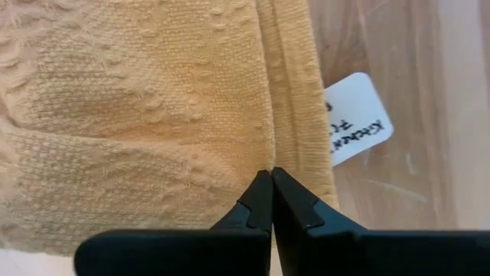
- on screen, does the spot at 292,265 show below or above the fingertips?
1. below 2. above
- 1
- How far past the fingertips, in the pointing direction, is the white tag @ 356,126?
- 1.4 cm.
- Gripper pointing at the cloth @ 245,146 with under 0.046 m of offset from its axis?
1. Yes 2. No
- 1
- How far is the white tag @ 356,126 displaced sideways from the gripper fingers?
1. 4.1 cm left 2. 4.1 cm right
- 2
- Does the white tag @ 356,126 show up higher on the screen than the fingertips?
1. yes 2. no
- 1
